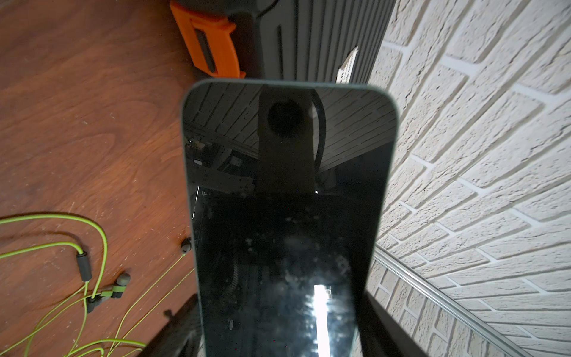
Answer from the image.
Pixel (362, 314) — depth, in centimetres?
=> Approximately 7.5 centimetres.
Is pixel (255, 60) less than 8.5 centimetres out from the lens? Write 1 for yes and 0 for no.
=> 0
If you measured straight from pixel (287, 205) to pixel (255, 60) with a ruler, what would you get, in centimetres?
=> Best guess: 9.6 centimetres.
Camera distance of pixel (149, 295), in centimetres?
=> Approximately 29.2 centimetres.
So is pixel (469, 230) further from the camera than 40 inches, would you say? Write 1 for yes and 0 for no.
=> 0
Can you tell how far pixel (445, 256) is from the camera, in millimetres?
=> Approximately 528 millimetres.
